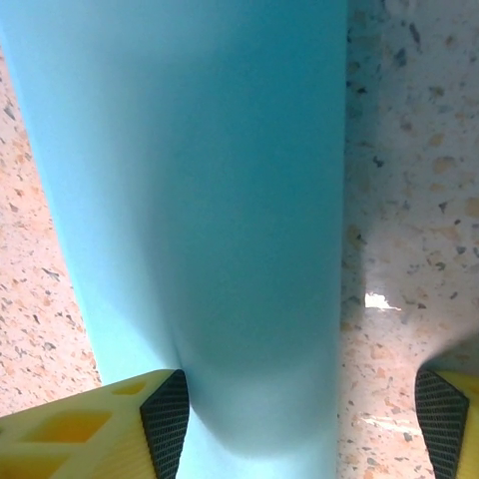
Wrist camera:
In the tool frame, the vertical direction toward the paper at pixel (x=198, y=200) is up.
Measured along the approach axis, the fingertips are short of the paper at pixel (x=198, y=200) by 0.7 inches.
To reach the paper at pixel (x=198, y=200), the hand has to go left.
